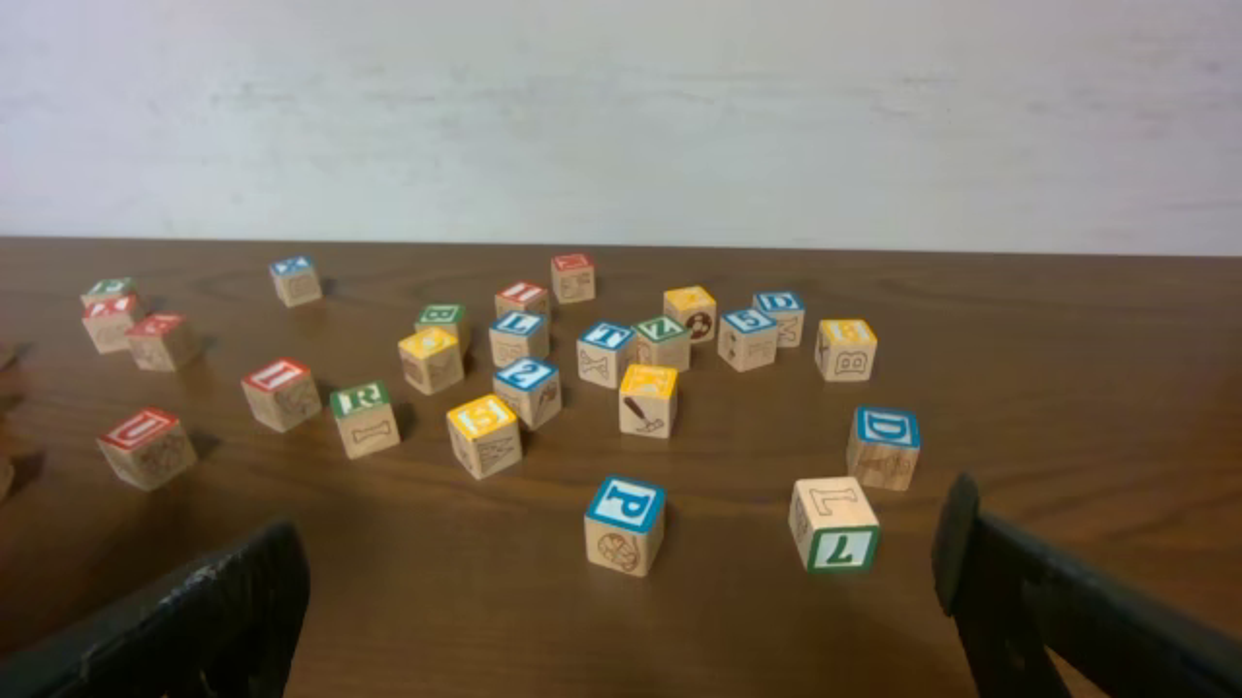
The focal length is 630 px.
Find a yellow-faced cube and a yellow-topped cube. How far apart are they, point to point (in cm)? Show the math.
Yellow-faced cube: pixel (486, 433), depth ≈ 33.7 cm
Yellow-topped cube: pixel (649, 386), depth ≈ 36.8 cm
Offset in the image plane ≈ 9.2 cm
Depth offset = 36.8 − 33.7 = 3.1 cm
Distance = √(offset in the image plane² + depth offset²) = √(9.2² + 3.1²) = 9.7 cm
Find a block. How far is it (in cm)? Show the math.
Pixel: (623, 520)
Opposite edges: (613, 568), (635, 481)
Apparent span = √((635 − 613)² + (568 − 481)²) = 90 px
True span ≈ 4.1 cm
Distance = focal length × true span ÷ apparent span = 630 × 4.1 ÷ 90 = 28.7 cm
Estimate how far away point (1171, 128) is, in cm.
52.3
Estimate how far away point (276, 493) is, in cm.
34.6
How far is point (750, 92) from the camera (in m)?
0.539
